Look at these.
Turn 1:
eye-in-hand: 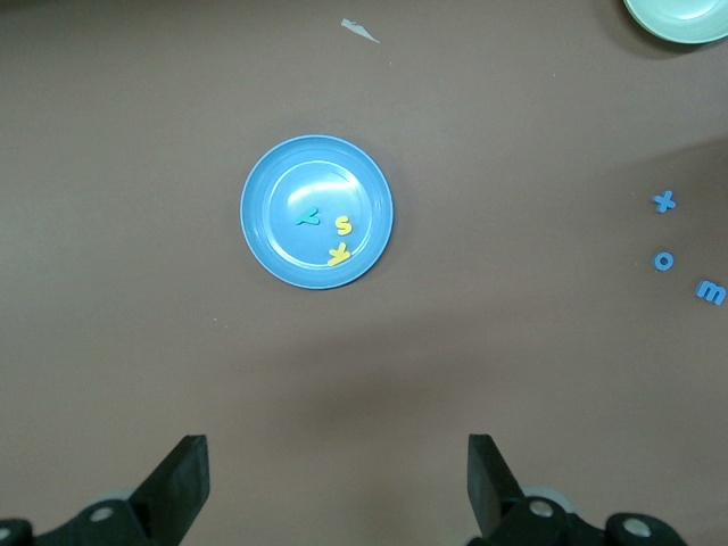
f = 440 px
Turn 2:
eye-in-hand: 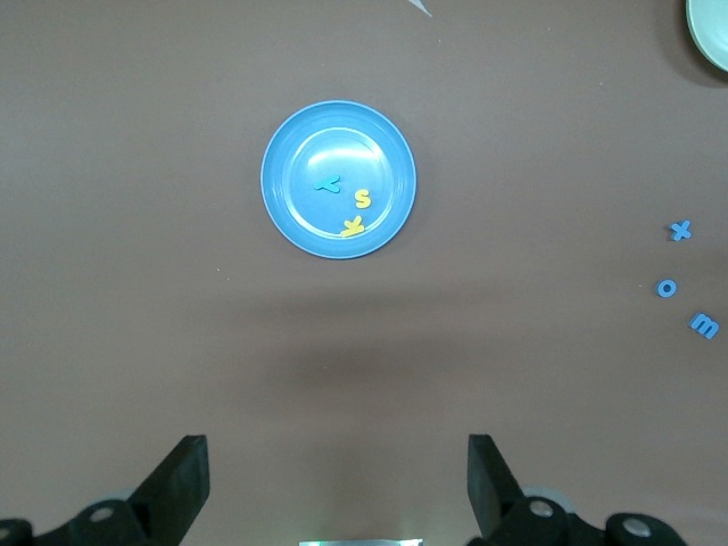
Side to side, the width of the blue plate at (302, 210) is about 7.8 inches.
